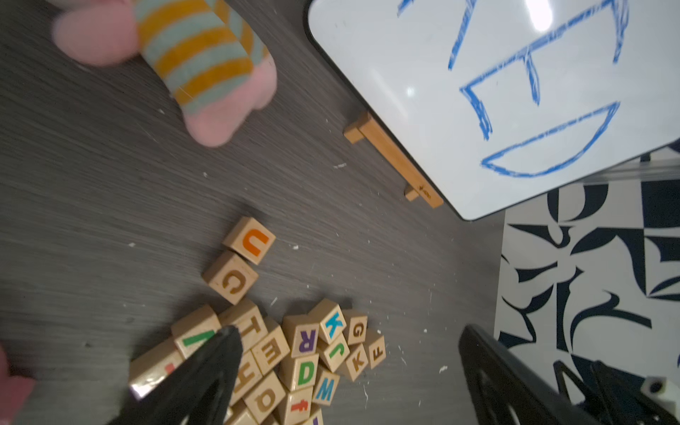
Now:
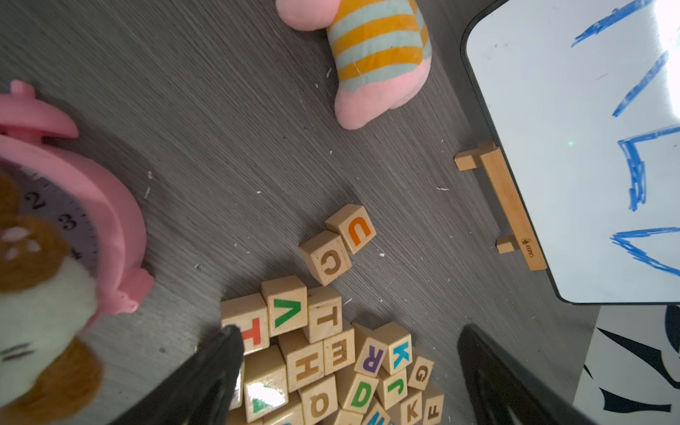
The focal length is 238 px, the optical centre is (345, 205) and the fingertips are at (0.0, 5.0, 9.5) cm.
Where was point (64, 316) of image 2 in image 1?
out of view
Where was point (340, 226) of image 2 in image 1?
[233, 245]
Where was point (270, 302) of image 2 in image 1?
[179, 344]
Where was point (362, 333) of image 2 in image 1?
[292, 324]
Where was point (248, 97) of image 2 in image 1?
[76, 152]
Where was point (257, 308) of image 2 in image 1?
[167, 354]
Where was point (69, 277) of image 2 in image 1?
out of view
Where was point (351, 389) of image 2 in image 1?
[294, 373]
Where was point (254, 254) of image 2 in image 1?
[152, 304]
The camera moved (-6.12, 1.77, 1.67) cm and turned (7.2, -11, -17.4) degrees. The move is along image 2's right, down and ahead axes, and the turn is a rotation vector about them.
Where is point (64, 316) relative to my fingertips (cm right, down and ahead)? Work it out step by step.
In image 1: out of view, so can't triangulate
Depth by eye ≈ 9.2 cm
Right of the camera ≈ -10.9 cm
Down from the camera ≈ 4.1 cm
Offset = (right, down, depth) - fingertips = (-10.9, 4.1, 9.2) - (0.0, 5.0, 9.5) = (-10.9, -0.9, -0.3) cm
Between the fingers? no
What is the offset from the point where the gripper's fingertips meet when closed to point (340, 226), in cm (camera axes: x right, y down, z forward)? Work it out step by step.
In image 1: (233, 245)
Lens distortion: small
Without the rotation = (233, 245) rotated by (-7.2, 11, 17.4) degrees = (272, 245)
Parallax in x = 272 - 340 = -68 px
Pixels from centre = 272 - 345 = -73 px
Depth = (focal length × move right - pixels from centre × move ahead) / parallax = (238 × (-6.12) - (-73) × 1.67) / (-68) = (-1456.56 - (-121.91)) / (-68) = -1334.65 / (-68) = 19.6 cm
Right of the camera = (x - centre x) × depth / focal length = (340 - 345) × 19.6 / 238 = -0.4 cm
Down from the camera = (y - centre y) × depth / focal length = (226 - 205) × 19.6 / 238 = 1.7 cm
Offset = (right, down, depth) - fingertips = (-0.4, 1.7, 19.6) - (0.0, 5.0, 9.5) = (-0.4, -3.3, 10.1) cm
Between the fingers? no
